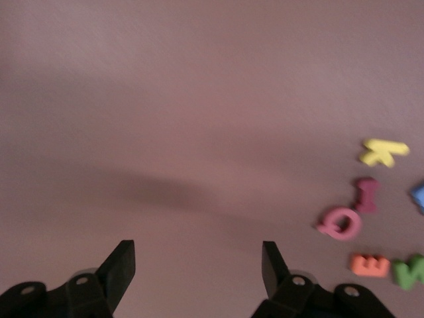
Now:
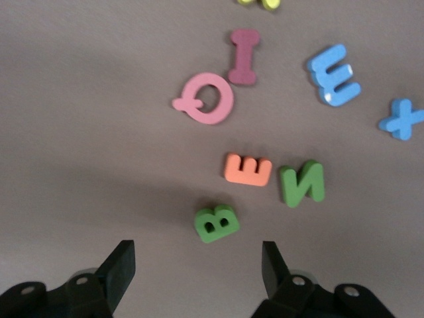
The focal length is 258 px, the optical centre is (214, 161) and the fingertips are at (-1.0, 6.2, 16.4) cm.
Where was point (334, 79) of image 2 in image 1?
out of view
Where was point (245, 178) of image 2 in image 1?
[369, 272]
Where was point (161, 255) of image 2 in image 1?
out of view
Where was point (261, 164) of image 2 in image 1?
[380, 262]
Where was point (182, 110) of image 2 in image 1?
[324, 232]
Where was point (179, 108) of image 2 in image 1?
[322, 231]
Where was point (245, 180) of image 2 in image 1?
[369, 274]
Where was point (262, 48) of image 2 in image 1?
[381, 190]
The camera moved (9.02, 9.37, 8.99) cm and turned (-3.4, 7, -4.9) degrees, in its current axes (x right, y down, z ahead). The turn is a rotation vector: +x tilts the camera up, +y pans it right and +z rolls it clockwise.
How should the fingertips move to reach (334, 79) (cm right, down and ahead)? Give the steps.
Same point in image 1: out of view, so can't triangulate
Estimated depth ~ 16.8 cm
Right of the camera = (x - centre x) * depth / focal length = (334 - 214) * 16.8 / 258 = 7.8 cm
Down from the camera = (y - centre y) * depth / focal length = (79 - 161) * 16.8 / 258 = -5.3 cm
From the fingertips = (right, down, depth) - fingertips = (7.8, -5.3, 16.8) - (-1.0, 6.2, 16.4) = (8.8, -11.5, 0.4) cm
Between the fingers? no
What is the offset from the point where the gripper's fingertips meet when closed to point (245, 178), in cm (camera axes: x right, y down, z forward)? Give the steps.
Same point in image 1: (369, 272)
Lens distortion: small
With the camera's turn undone = (369, 272) rotated by (3.4, -7, 4.9) degrees = (318, 259)
Disparity in y = 259 - 178 = 81 px
Pixels from centre = 259 - 161 = 98 px
Depth = (focal length * move down - pixels from centre * move ahead) / disparity = (258 * 9.37 - 98 * 8.99) / 81 = (2417.46 - 881.02) / 81 = 1536.44 / 81 = 19.0 cm
Right of the camera = (x - centre x) * depth / focal length = (245 - 214) * 19.0 / 258 = 2.3 cm
Down from the camera = (y - centre y) * depth / focal length = (178 - 161) * 19.0 / 258 = 1.3 cm
From the fingertips = (right, down, depth) - fingertips = (2.3, 1.3, 19.0) - (-1.0, 6.2, 16.4) = (3.3, -4.9, 2.6) cm
Between the fingers? no
